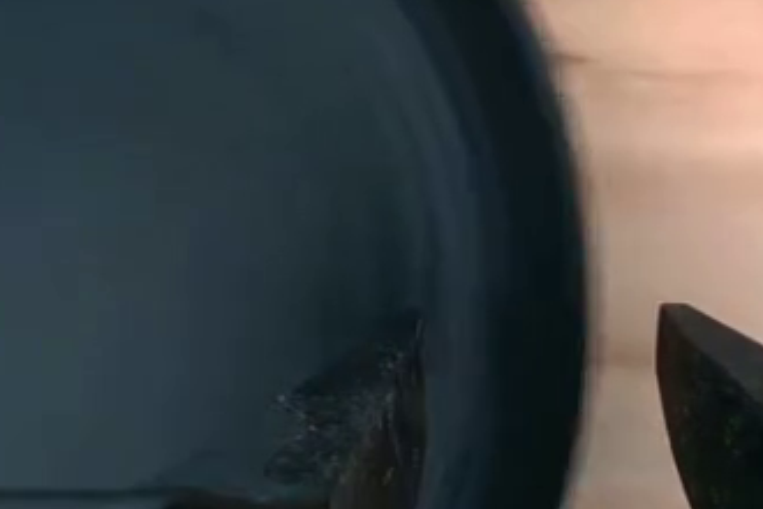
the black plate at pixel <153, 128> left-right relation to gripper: left
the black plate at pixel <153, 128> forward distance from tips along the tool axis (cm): 2.8
